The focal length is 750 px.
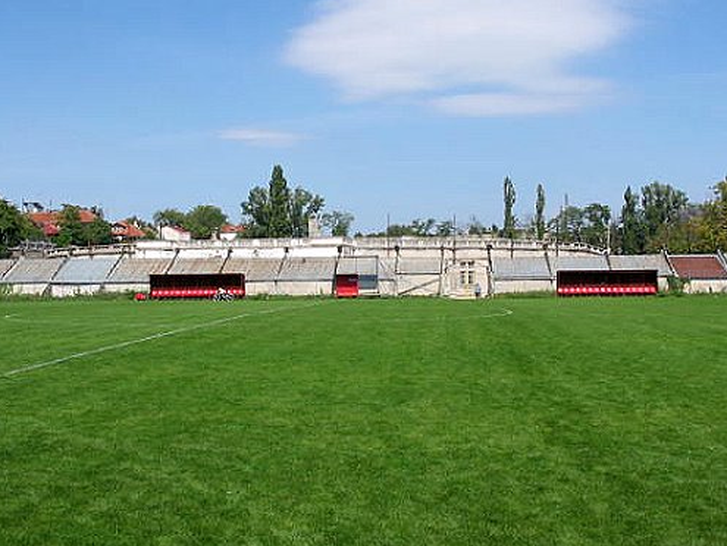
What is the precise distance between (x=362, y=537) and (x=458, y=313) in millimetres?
28318

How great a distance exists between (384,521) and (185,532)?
1.76 m

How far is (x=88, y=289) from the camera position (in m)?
65.4

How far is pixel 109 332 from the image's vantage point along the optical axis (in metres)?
24.4

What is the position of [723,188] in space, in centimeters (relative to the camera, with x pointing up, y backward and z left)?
(867, -7629, -3697)

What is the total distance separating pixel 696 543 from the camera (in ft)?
20.5

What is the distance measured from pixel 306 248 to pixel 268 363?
2216 inches

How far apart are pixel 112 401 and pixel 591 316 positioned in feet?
73.9

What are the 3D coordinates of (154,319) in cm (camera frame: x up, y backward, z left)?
(-192, -3124, 861)

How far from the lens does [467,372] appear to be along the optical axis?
15.0m

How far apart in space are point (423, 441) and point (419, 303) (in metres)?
38.5

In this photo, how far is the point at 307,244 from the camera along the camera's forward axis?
72510 mm

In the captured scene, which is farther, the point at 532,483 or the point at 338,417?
the point at 338,417

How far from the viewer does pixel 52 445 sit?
9.52 metres

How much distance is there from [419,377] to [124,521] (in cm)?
816

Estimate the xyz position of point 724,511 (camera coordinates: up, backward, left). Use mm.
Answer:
(-2231, -6945, -3377)

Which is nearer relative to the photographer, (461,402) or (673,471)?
(673,471)

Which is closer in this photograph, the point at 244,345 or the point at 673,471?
the point at 673,471

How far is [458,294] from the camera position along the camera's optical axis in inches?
2390

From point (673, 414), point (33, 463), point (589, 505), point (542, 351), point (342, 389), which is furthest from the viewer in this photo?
point (542, 351)

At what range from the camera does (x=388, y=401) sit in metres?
12.1

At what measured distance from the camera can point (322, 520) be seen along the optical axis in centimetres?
691

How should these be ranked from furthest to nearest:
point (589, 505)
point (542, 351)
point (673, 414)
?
point (542, 351) → point (673, 414) → point (589, 505)
